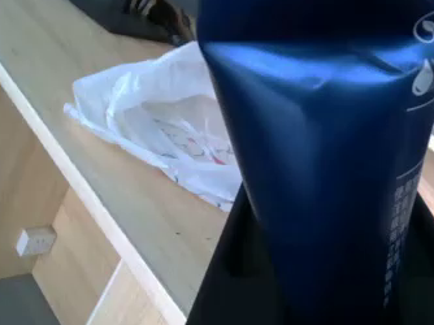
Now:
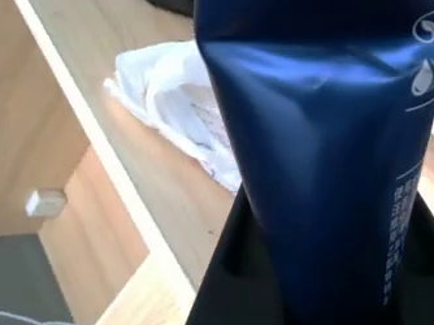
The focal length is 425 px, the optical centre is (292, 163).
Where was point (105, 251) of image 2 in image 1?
[101, 281]
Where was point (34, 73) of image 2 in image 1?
[7, 114]
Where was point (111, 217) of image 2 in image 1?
[102, 246]
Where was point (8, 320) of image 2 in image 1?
out of view
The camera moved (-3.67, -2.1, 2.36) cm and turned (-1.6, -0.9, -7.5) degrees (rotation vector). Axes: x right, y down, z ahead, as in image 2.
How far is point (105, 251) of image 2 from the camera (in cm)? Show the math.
Match in image 1: (101, 281)
Lens distortion: small
Corrected for the turn = (101, 281) rotated by (1.6, 0.9, 7.5) degrees = (97, 242)
Shift in y = 242 - 251 = -9 px, too small to triangulate
Depth ≈ 127.8 cm
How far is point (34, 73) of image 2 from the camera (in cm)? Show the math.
Match in image 1: (7, 114)
Lens distortion: small
Corrected for the turn = (7, 114) rotated by (1.6, 0.9, 7.5) degrees = (25, 66)
Shift in x = 25 - 34 = -9 px, too small to triangulate
Depth ≈ 100.3 cm
